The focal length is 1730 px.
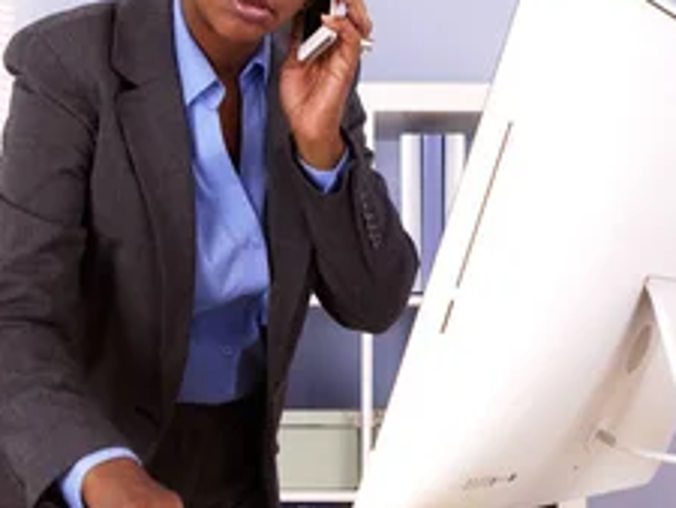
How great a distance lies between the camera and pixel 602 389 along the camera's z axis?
1.43 metres

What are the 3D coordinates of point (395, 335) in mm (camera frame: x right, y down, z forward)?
(133, 189, 4035)

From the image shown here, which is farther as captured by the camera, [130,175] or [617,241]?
[130,175]

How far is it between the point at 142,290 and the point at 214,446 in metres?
0.22

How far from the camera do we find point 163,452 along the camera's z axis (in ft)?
5.67

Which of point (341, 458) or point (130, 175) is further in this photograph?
point (341, 458)

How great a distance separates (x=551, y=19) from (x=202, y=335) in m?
0.69

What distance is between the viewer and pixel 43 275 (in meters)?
1.53

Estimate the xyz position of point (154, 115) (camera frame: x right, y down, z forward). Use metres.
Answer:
(-0.17, -0.13, 1.64)

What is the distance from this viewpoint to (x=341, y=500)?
372 centimetres

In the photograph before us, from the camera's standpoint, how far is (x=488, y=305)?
1.19 meters

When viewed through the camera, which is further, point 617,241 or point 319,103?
point 319,103

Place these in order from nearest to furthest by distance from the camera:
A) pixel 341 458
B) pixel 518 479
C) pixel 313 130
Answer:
pixel 518 479, pixel 313 130, pixel 341 458

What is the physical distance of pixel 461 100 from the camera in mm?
3826

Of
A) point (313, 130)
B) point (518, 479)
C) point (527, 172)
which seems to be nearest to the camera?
point (527, 172)

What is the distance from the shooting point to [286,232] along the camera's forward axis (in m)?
1.71

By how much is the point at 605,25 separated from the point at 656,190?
0.65 feet

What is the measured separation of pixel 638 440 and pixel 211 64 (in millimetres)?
570

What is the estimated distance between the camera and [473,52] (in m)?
4.24

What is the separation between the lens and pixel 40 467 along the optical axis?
1.34m

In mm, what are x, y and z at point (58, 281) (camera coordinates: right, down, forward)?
(-250, 24, 1543)

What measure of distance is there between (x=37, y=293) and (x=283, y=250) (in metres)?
0.29

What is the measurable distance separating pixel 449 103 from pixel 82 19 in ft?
7.24
